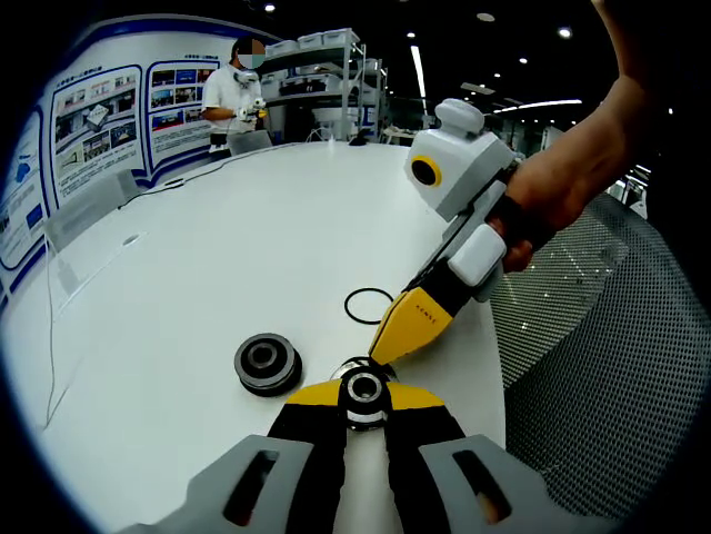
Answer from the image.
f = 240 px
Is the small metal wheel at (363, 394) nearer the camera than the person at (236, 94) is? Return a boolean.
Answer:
True
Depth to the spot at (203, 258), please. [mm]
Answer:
250
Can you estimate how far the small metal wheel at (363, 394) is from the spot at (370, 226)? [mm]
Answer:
246
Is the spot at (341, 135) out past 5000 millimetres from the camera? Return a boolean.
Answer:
False
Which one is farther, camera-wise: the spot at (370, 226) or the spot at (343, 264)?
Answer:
spot at (370, 226)
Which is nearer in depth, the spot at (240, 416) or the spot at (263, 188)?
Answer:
spot at (240, 416)
